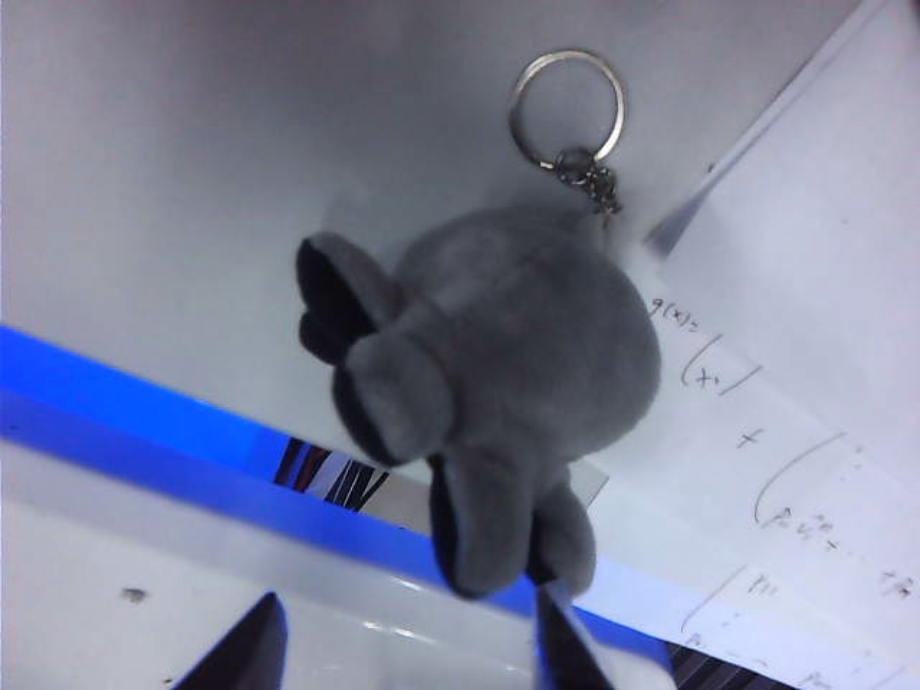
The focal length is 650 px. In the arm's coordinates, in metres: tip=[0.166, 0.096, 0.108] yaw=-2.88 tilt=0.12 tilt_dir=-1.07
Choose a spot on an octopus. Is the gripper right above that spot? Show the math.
Octopus: at (496, 373)
Going straight down, the gripper lands at: (413, 560)
Gap right in the image ~ 0.013 m
Gap up in the image ~ 0.024 m
Image right, in the arm's axes = (cos(yaw), sin(yaw)) = (cos(-2.88), sin(-2.88)) = (-0.966, -0.259)
Image up, in the arm's axes = (-sin(yaw), cos(yaw)) = (0.259, -0.966)
Move = gap right * image right + gap up * image up = 0.013 * (-0.966, -0.259) + 0.024 * (0.259, -0.966) = (-0.006, -0.027) m
Goal = tip + move = (0.166, 0.096) + (-0.006, -0.027) = (0.160, 0.069) m
Length of the move = sqrt((-0.006)**2 + (-0.027)**2) = 0.028 m
Lined up (within 0.02 m)? 0.028 >= 0.02, so no
